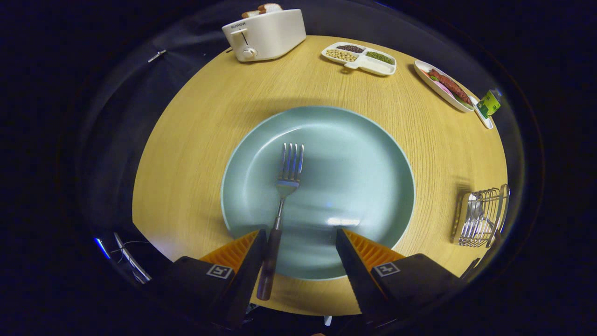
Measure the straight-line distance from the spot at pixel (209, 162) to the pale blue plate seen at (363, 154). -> 8.1 inches
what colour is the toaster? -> the toaster is white.
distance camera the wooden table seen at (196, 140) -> 8.0 inches
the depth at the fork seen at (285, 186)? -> 6.4 inches
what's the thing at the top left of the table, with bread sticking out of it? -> a white toaster
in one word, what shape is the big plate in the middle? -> round
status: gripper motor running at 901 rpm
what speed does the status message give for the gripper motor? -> it says the gripper motor is running at 901 rpm.
